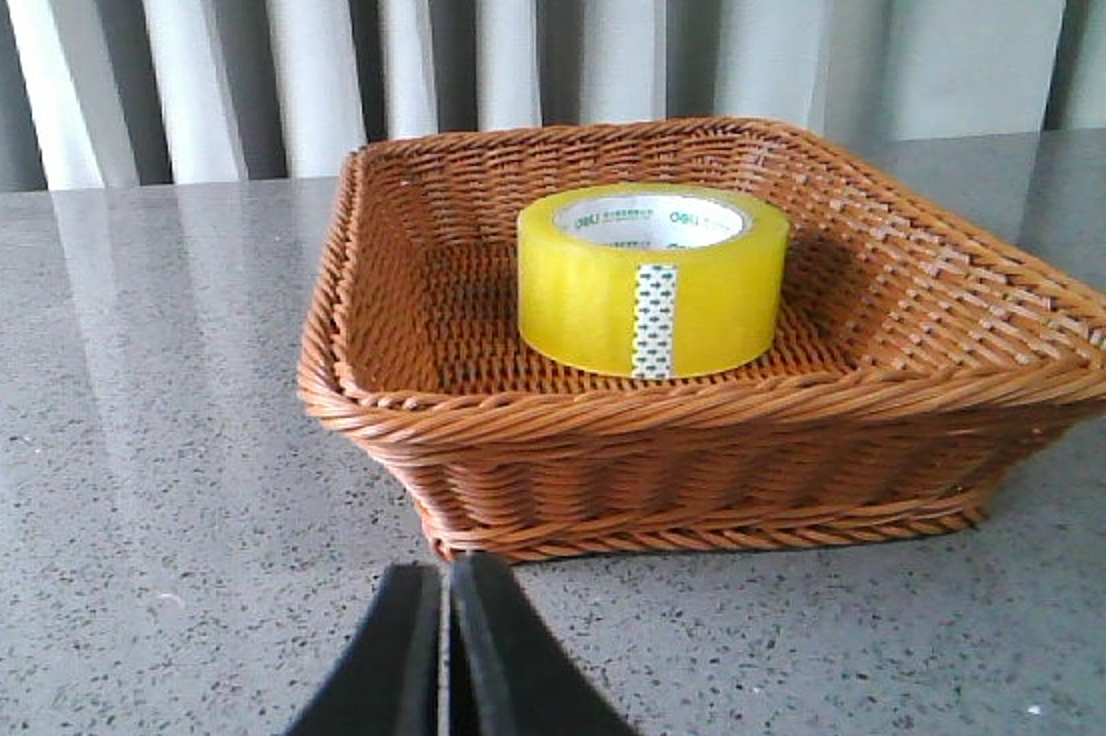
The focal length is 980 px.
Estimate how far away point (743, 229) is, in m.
0.40
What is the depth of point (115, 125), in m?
0.73
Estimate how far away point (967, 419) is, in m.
0.26
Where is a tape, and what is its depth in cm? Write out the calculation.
Pixel: (647, 279)
Edges: (519, 282), (779, 282)
Size in pixels = 779 - 519 = 260 px
Actual size ≈ 10.4 cm
Depth = focal length · actual size / size in pixels = 980 · 10.4 / 260 = 39.2 cm
